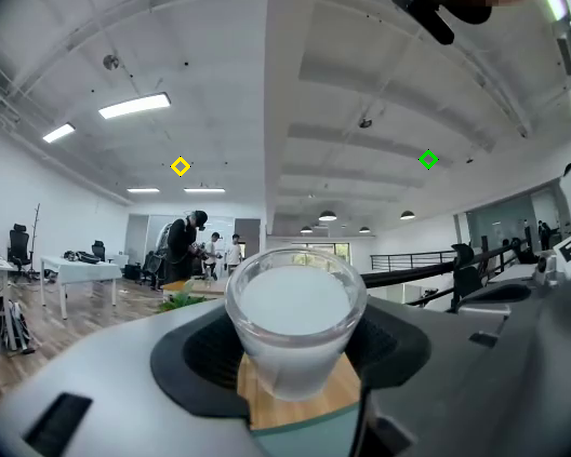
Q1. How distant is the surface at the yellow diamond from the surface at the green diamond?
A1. Best guess: 782cm.

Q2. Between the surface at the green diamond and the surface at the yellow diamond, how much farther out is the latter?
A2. My estimate is 92cm.

